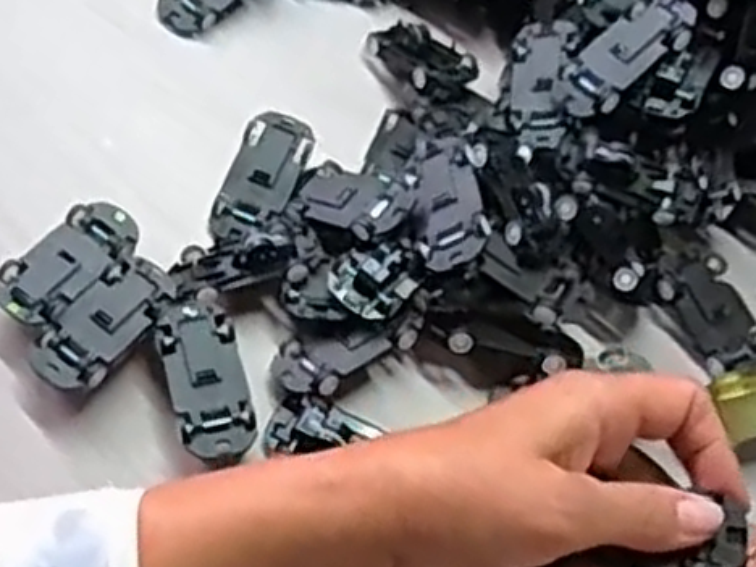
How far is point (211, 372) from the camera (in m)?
0.40
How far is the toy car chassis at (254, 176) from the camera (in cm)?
45.2
